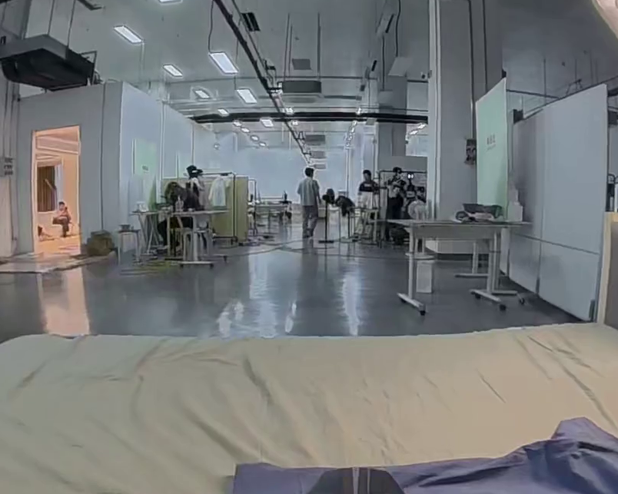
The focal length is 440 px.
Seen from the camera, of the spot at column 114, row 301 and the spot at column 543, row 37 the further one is the spot at column 543, row 37.
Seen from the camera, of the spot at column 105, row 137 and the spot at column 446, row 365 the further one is the spot at column 105, row 137.
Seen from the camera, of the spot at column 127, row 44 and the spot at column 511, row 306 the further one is the spot at column 127, row 44.
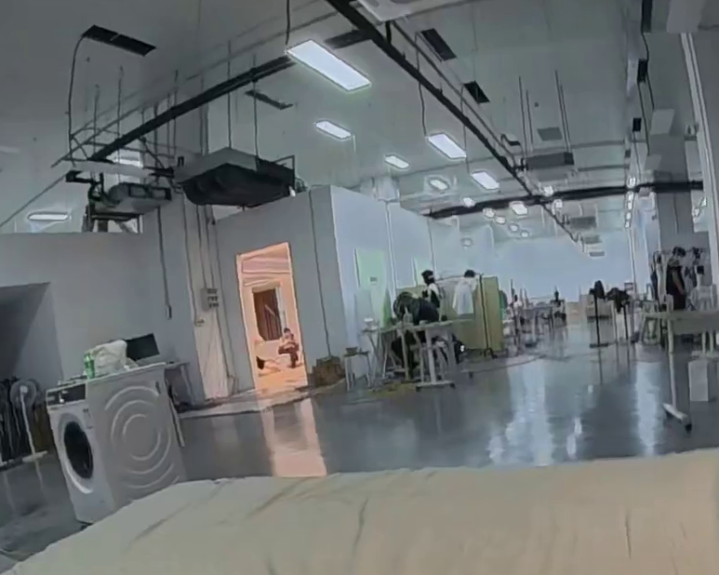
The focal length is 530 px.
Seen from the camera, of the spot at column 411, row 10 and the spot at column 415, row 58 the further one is the spot at column 415, row 58.
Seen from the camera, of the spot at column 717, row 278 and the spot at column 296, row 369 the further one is the spot at column 296, row 369.
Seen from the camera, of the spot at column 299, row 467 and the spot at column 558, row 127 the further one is the spot at column 558, row 127.
